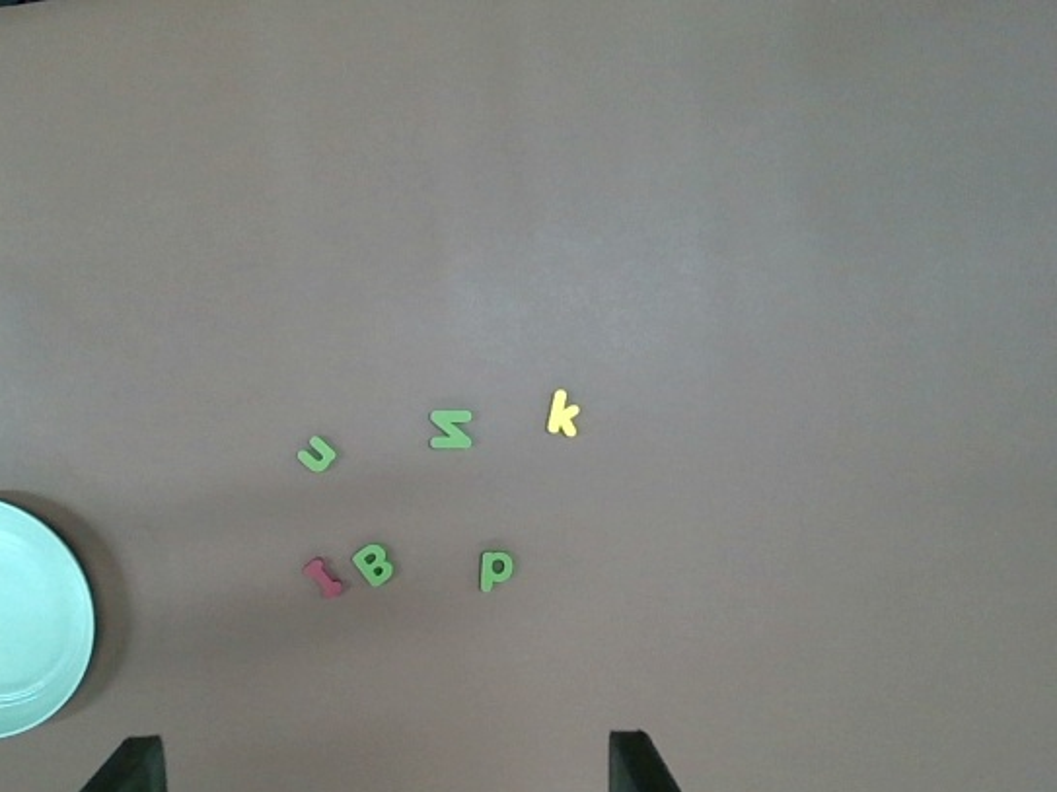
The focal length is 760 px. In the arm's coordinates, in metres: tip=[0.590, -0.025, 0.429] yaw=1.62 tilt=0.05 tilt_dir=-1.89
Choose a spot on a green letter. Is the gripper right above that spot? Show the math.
Green letter: pixel (444, 419)
Spot straight below the gripper: (447, 492)
Offset right in the picture: about -0.001 m
Offset up in the picture: about 0.058 m
Picture right, in the arm's axes = (cos(yaw), sin(yaw)) = (cos(1.62), sin(1.62)) = (-0.049, 0.999)
Picture up, in the arm's axes = (-sin(yaw), cos(yaw)) = (-0.999, -0.049)
Move = offset right * picture right + offset up * picture up = -0.001 * (-0.049, 0.999) + 0.058 * (-0.999, -0.049) = (-0.058, -0.004) m
New position = tip + move = (0.590, -0.025) + (-0.058, -0.004) = (0.532, -0.029) m
Distance to move = sqrt((-0.058)^2 + (-0.004)^2) = 0.058 m
Lined up (within 0.02 m)? 0.058 >= 0.02, so no
